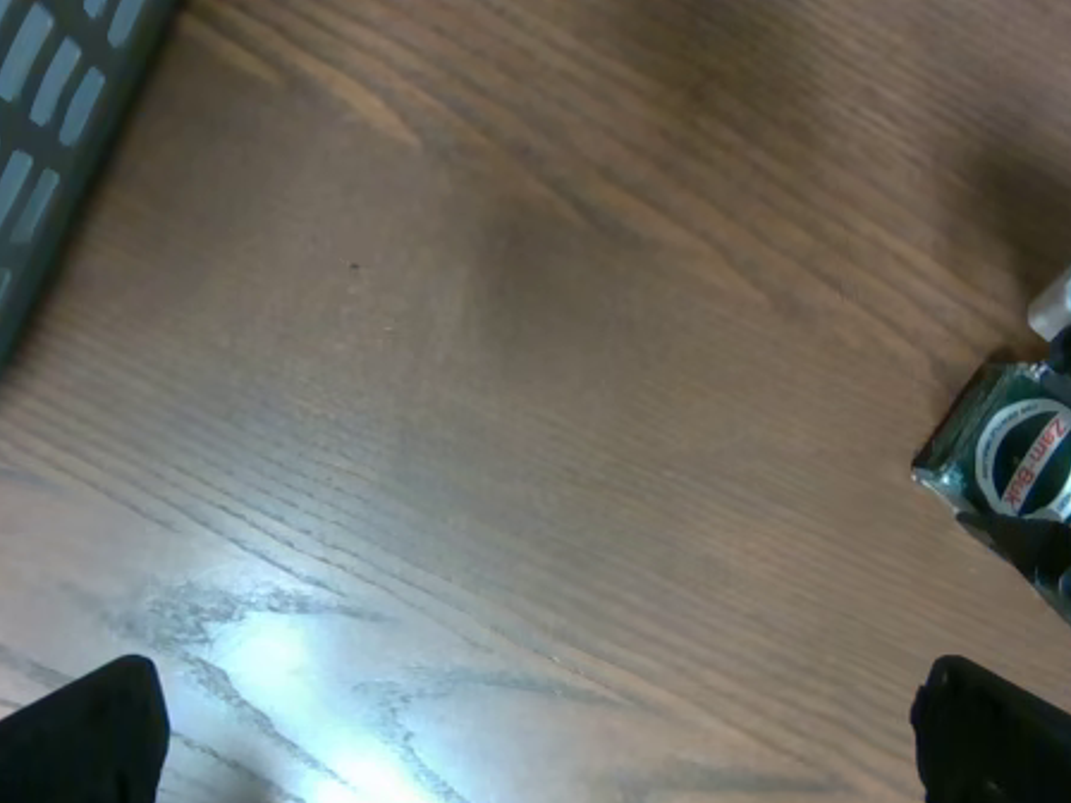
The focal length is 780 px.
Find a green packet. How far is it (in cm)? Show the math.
Position in the image: (1014, 460)
Edges: (978, 512), (1058, 399)
Size in the image = sqrt((1058 - 978)^2 + (512 - 399)^2) = 138 px
Actual size ≈ 5.8 cm
Distance from the camera = focal length * actual size / size in the image = 780 * 5.8 / 138 = 32.8 cm
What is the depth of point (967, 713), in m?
0.085
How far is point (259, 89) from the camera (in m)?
0.306
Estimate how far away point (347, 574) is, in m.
0.319
